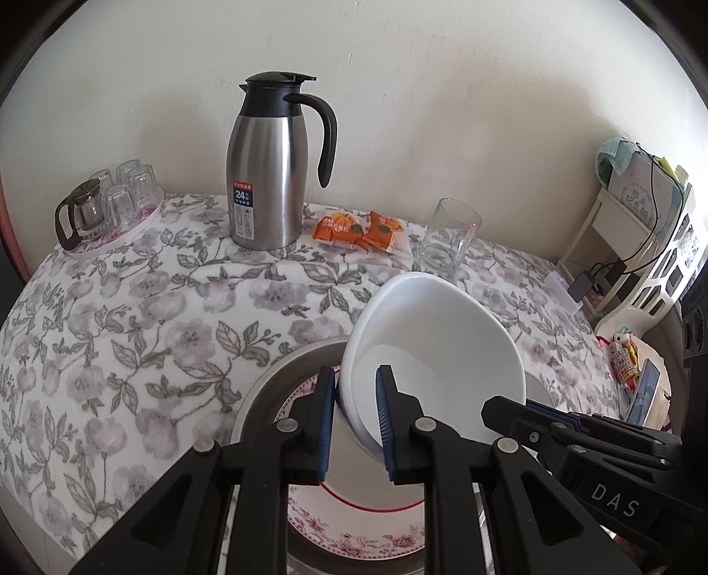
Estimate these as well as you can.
Give the depth of the surface at (322,494) relative to the camera. 18.6 centimetres.
Distance of the tabletop at pixel (133,318) relative to the surface at (301,149)? 33.2 centimetres.
What distance is the tabletop at pixel (133,318) from the camera at? 27.5 centimetres.
Which has more distance from the camera: the surface at (168,454) or the steel thermos jug at pixel (266,176)? The steel thermos jug at pixel (266,176).
Report the depth value at the flower-patterned plate at pixel (354,531). 16.4 centimetres.
How far into the scene is the surface at (418,332), counting from the camera? 16.8 centimetres.
